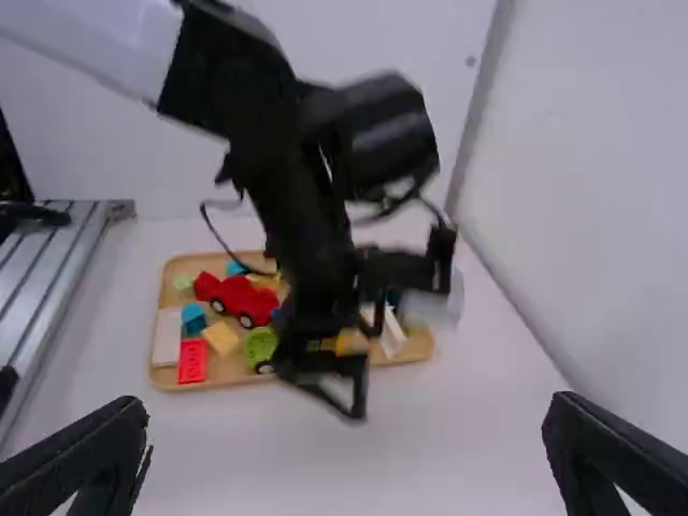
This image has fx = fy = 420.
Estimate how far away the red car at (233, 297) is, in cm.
61.0
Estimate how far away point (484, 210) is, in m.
0.817
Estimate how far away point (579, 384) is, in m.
0.587
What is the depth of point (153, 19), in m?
0.183
